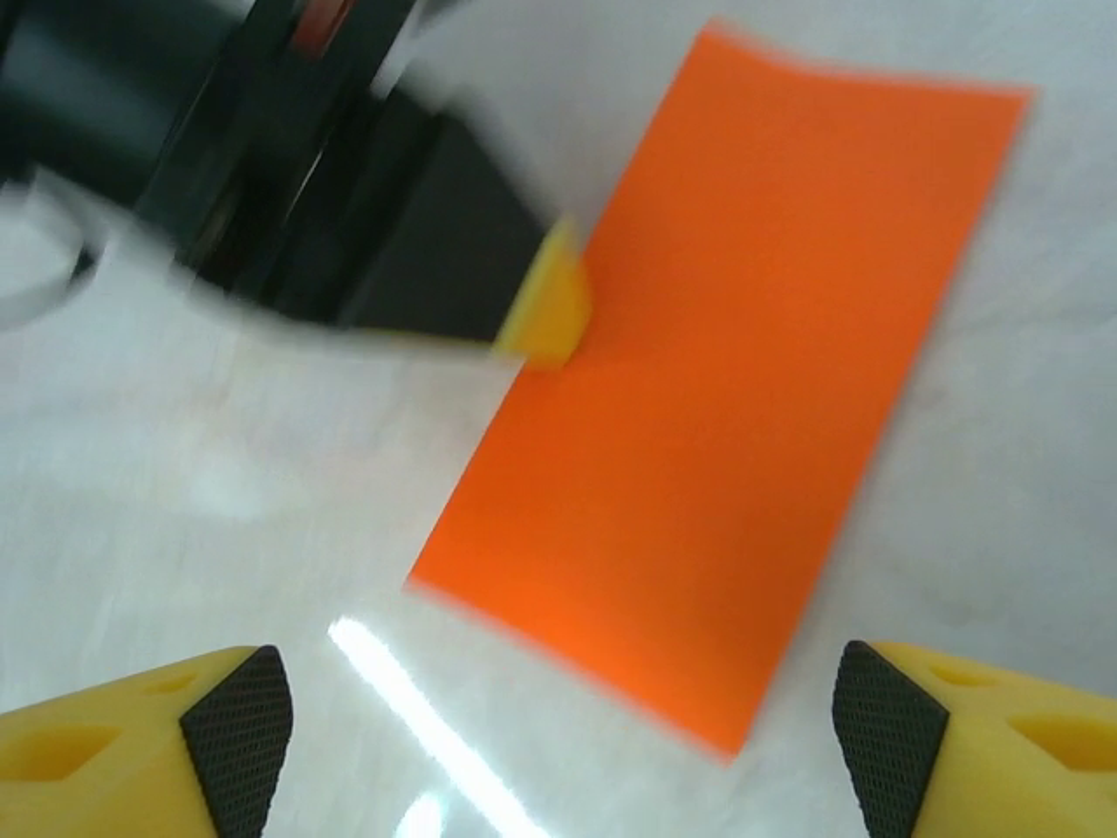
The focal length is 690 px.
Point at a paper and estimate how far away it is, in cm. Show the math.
Position in the image: (733, 419)
Opposite edges: (574, 663), (844, 74)
Apparent size = sqrt((844 - 574)**2 + (663 - 74)**2) = 648 px
Physical size ~ 19.1 cm
Depth = focal length * physical size / apparent size = 690 * 19.1 / 648 = 20.3 cm
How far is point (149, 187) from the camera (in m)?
0.11
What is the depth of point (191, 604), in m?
0.24
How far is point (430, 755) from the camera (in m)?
0.20
